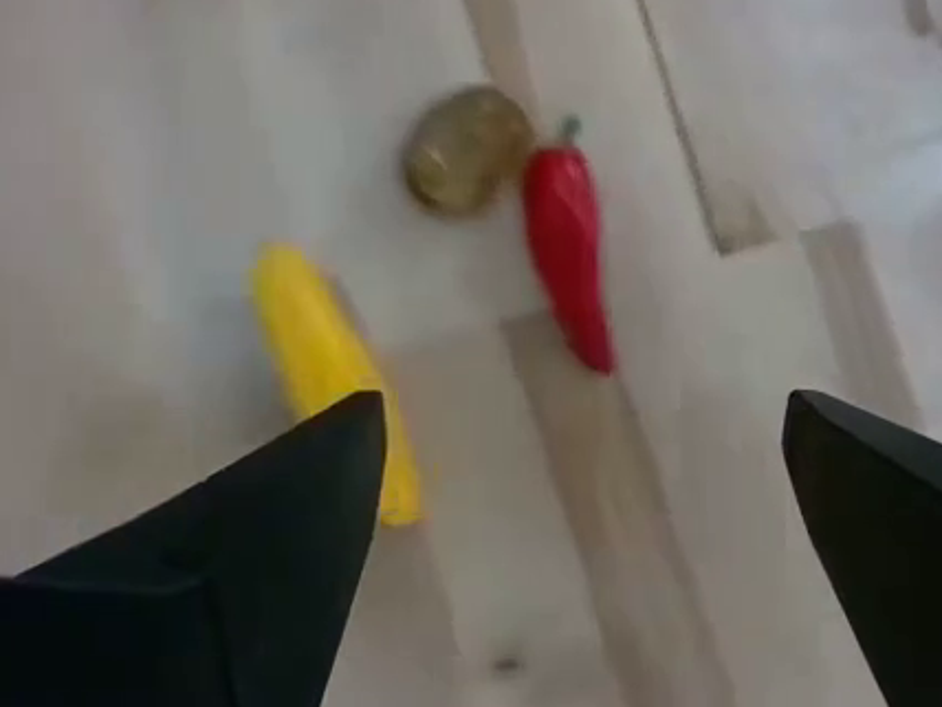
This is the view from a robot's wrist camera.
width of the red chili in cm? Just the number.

1.6

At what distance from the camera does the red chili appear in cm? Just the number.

16.0

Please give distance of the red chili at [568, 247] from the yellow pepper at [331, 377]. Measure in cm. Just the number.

5.8

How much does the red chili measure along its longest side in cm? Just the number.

5.0

